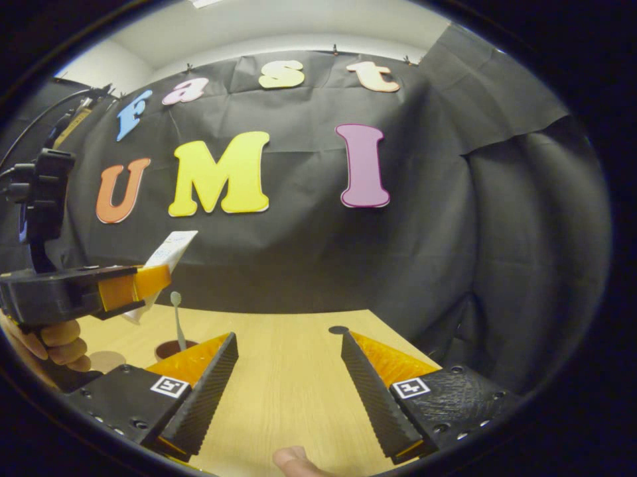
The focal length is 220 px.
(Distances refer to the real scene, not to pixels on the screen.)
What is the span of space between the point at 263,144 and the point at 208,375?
702 mm

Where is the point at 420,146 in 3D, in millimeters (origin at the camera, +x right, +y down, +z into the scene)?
(366, -365, 619)

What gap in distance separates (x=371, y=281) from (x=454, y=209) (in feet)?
1.290

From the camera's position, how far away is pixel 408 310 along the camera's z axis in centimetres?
60.9

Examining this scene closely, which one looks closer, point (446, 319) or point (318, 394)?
point (318, 394)

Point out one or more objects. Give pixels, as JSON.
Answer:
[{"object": "toothbrush", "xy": [176, 321]}, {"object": "cup", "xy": [174, 348]}]

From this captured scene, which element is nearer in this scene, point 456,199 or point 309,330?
point 309,330

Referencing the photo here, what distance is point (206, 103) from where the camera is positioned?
0.618 metres

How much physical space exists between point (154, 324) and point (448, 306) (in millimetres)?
895

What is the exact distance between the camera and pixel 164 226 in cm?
56.6

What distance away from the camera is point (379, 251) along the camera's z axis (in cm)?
62.3

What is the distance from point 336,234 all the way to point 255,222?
0.776ft

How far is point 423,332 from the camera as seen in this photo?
59.9cm

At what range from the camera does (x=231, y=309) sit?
588 mm

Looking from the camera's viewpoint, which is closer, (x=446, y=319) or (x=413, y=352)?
(x=413, y=352)

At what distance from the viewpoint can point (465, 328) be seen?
566 mm

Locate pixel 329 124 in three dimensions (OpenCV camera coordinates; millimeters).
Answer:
(48, -438, 628)

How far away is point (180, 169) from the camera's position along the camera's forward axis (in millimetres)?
590
